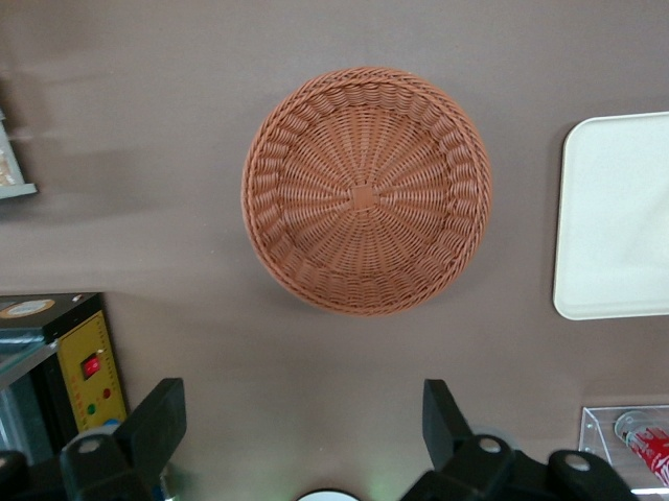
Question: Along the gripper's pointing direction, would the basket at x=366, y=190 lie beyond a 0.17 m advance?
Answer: yep

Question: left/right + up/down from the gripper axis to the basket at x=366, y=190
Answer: 5.1 cm to the right, then 7.6 cm up

